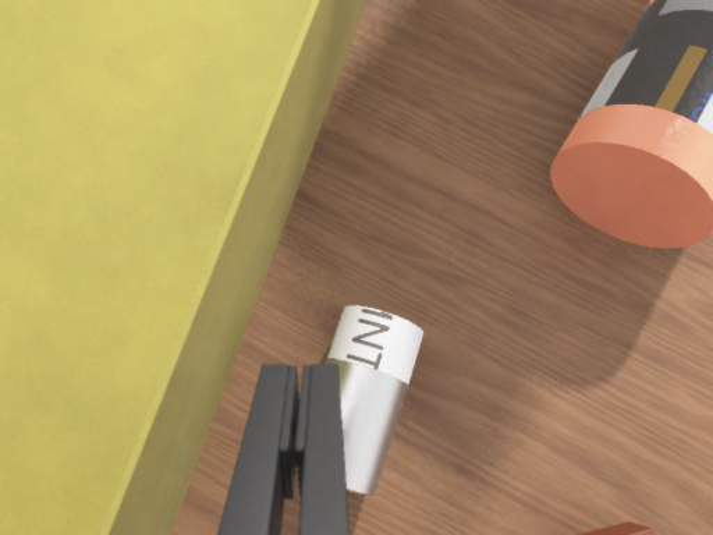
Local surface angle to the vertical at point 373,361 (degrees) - 88°
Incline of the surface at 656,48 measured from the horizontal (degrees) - 46°
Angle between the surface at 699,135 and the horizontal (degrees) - 6°
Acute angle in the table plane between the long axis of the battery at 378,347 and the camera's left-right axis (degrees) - 72°
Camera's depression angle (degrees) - 74°
